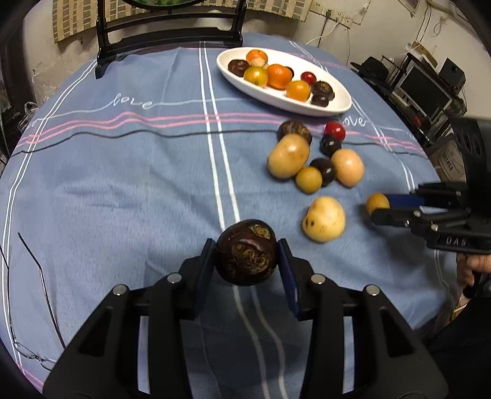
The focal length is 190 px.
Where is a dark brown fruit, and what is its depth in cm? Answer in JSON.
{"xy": [246, 252], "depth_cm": 10.4}
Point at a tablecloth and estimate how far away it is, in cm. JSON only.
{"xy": [123, 184], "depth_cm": 14.4}
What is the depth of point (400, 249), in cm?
16.6
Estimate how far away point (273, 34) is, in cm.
81.9
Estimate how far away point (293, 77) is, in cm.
30.4
